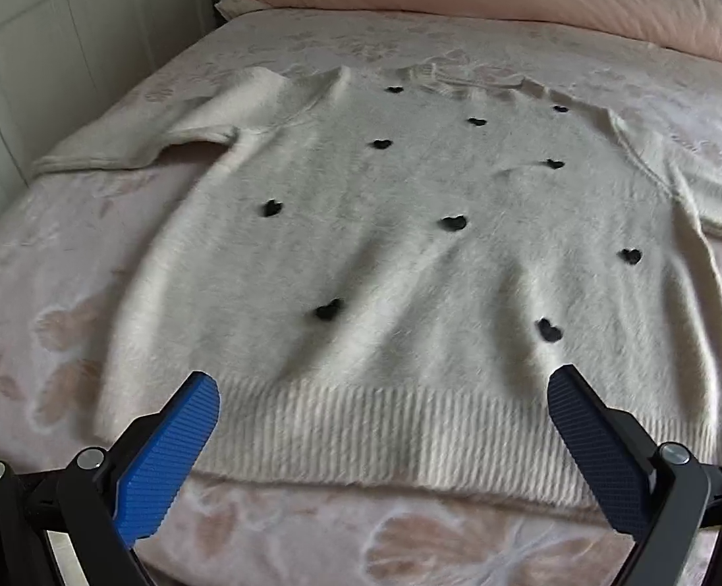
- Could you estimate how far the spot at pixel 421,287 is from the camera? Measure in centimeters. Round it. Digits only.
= 27
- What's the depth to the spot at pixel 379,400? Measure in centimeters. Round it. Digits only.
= 22
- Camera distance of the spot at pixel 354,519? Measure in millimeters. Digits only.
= 189
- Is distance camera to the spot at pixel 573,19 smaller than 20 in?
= No.
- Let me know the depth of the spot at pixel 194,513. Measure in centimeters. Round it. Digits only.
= 19
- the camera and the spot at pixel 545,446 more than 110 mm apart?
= Yes.
